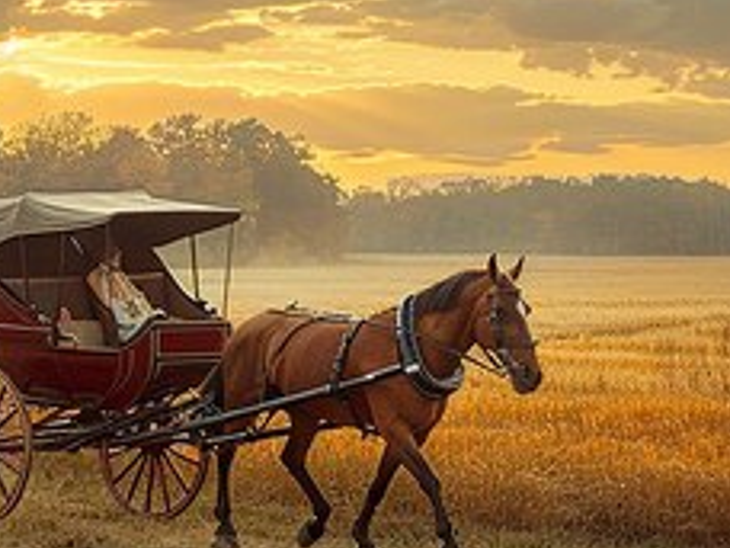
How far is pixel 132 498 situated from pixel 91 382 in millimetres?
2616

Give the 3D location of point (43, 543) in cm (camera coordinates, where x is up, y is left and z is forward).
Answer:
(-237, 283, 1500)

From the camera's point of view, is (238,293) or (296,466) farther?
(238,293)

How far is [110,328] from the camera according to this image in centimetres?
1666

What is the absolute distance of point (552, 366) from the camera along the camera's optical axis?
33.6 metres

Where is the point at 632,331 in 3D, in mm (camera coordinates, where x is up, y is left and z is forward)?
(-1766, -8155, 50368)

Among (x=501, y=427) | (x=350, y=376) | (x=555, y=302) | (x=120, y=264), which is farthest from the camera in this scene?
(x=555, y=302)

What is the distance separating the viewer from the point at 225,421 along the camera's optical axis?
15.4 metres

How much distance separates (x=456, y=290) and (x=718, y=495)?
12.4 ft

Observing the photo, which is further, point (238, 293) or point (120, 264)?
point (238, 293)

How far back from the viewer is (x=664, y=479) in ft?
53.1

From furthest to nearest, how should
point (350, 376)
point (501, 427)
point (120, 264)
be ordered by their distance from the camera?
point (501, 427) → point (120, 264) → point (350, 376)

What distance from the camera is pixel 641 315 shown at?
59427 mm

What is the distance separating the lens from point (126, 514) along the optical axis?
56.3 feet

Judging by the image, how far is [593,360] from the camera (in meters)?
35.7

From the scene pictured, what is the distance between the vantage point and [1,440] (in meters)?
16.1

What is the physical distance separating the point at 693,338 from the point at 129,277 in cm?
3027

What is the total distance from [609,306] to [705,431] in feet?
152

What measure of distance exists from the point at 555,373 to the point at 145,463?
14815mm

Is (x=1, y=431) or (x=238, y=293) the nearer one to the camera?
(x=1, y=431)

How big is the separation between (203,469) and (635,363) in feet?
62.2

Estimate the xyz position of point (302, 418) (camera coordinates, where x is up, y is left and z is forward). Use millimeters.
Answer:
(-1319, 565, 15360)

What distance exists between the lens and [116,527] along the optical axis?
53.4ft
